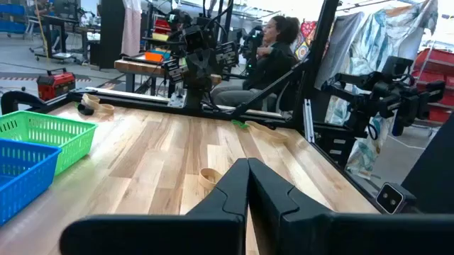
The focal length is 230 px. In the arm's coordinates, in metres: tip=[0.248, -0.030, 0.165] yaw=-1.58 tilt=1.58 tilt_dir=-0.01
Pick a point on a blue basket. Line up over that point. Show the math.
Blue basket: pixel (27, 159)
Spot straight below the gripper: below the image
Error right in the image ≈ -0.285 m
Error up in the image ≈ 0.199 m
Image right, in the arm's axes = (cos(yaw), sin(yaw)) = (cos(-1.58), sin(-1.58)) = (-0.009, -1.000)
Image up, in the arm's axes = (-sin(yaw), cos(yaw)) = (1.000, -0.009)
Move = error right × image right + error up × image up = -0.285 × (-0.009, -1.000) + 0.199 × (1.000, -0.009) = (0.202, 0.283) m
New position = tip + move = (0.248, -0.030) + (0.202, 0.283) = (0.450, 0.253) m
Length of the move = √(0.202² + 0.283²) = 0.348 m
Lined up before moving (within 0.02 m)? 0.348 ≥ 0.02, so no
